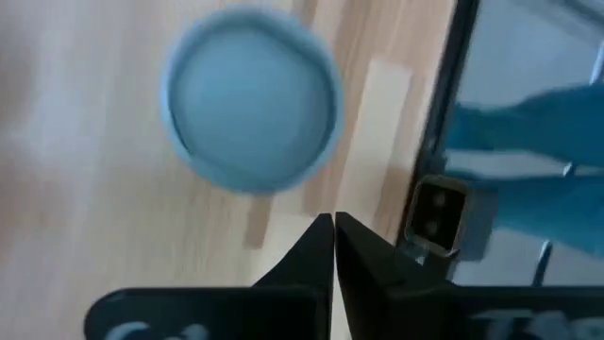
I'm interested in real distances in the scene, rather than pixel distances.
Input: Quick check: how far is the point at x=546, y=302 from the point at x=152, y=117? Tell me briefly.
Output: ~180mm
Input: If you stretched a string from the point at x=92, y=77 straight to the point at x=440, y=27, how long would it be? Answer in a sentence.
Output: They're about 221mm apart.
Input: How far back from the lens is the point at x=253, y=243? Tell me briefly.
Output: Roughly 193mm from the viewpoint.
Input: Depth-wise, which is further back, the point at x=377, y=228 or the point at x=152, y=117? Answer in a sentence.
Output: I think the point at x=377, y=228.
Input: Estimate the distance from the camera to the point at x=75, y=189. Answer in a sentence.
Output: I'd estimate 160mm.
Input: How much more depth does the point at x=440, y=27 have than the point at x=92, y=77? Answer in a sentence.
Output: It's 58mm farther away.
Input: What's the distance to the point at x=546, y=302 from the camera position? Tell me briefly.
Output: Looks like 35mm.
